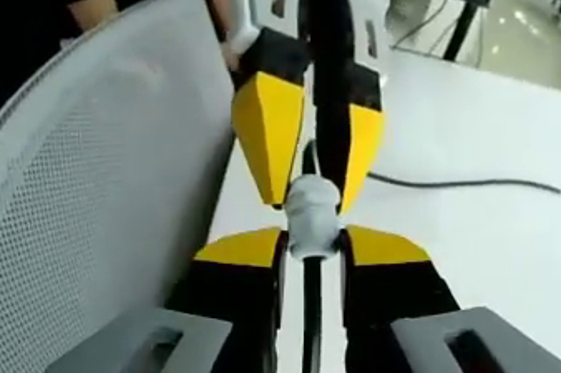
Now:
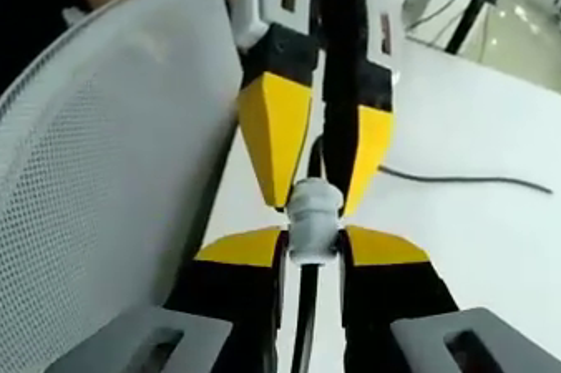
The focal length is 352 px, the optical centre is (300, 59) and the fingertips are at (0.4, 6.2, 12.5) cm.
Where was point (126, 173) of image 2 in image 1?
[124, 187]
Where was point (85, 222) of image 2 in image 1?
[84, 233]
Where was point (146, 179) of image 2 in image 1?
[144, 193]
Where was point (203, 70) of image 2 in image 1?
[196, 89]
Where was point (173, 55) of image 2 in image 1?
[165, 73]
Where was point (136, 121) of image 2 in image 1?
[132, 138]
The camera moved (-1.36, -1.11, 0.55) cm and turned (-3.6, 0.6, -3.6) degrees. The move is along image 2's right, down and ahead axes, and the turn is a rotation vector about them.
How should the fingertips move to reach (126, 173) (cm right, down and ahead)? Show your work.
In image 1: (124, 187)
Lens distortion: too large to triangulate
Estimated depth ≈ 24.5 cm
Right of the camera ≈ -13.8 cm
Down from the camera ≈ 9.1 cm
Offset = (right, down, depth) - fingertips = (-13.8, 9.1, 24.5) - (0.4, 6.2, 12.5) = (-14.2, 2.9, 12.0) cm
If I closed now, would that point be between the fingertips? no
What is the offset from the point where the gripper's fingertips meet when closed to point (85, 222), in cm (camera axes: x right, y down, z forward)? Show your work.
In image 1: (84, 233)
Lens distortion: too large to triangulate
Estimated depth ≈ 19.5 cm
Right of the camera ≈ -15.2 cm
Down from the camera ≈ 11.6 cm
Offset = (right, down, depth) - fingertips = (-15.2, 11.6, 19.5) - (0.4, 6.2, 12.5) = (-15.6, 5.4, 7.0) cm
If I closed now, would that point be between the fingertips? no
